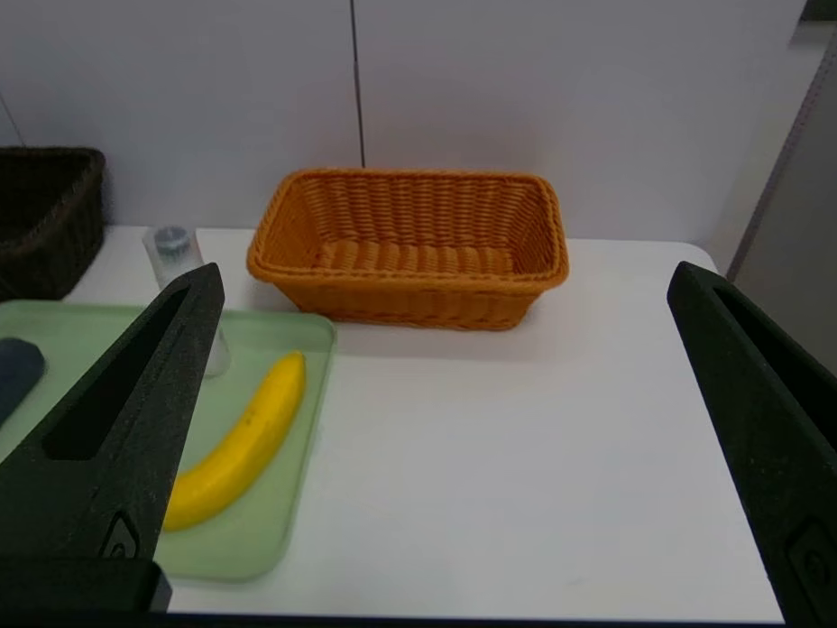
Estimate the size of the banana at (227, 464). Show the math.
Real size: about 15.3 cm
Opposite edges: (172, 530), (305, 375)
Size in the image = sqrt((305 - 172)^2 + (530 - 375)^2) = 204 px
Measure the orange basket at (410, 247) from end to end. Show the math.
Real size: about 28.4 cm
Opposite edges: (252, 244), (566, 253)
Size in the image = sqrt((566 - 252)^2 + (253 - 244)^2) = 314 px
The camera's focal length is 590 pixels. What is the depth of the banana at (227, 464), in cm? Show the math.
Distance = focal length * real size / size in the image = 590 * 15.3 / 204 = 44.2 cm
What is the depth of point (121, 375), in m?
0.088
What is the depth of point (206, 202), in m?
0.711
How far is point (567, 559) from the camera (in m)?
0.402
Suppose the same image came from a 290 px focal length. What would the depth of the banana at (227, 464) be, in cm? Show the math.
Distance = focal length * real size / size in the image = 290 * 15.3 / 204 = 21.8 cm
